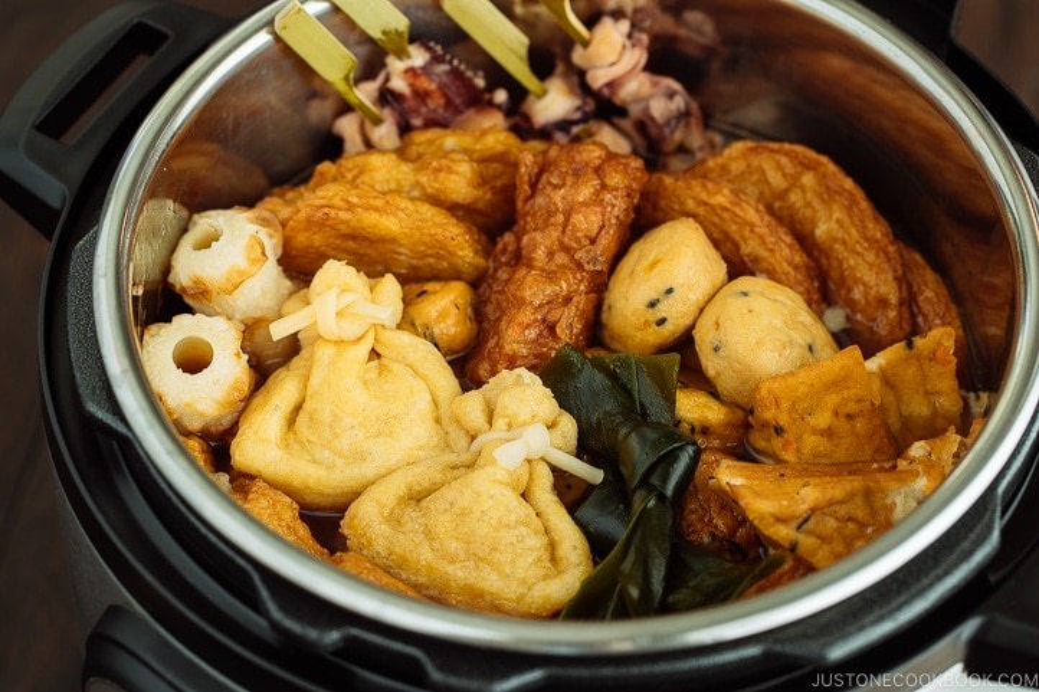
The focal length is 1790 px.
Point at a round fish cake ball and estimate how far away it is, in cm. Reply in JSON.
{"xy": [757, 337], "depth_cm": 49.4}
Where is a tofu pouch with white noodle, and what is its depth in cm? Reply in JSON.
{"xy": [346, 396], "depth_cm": 48.8}
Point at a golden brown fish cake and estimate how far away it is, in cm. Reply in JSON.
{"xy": [826, 502], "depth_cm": 45.5}
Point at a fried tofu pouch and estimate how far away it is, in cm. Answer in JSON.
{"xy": [479, 512], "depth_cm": 46.1}
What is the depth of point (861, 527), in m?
0.459
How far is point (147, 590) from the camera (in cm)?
44.2
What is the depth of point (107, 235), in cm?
47.5
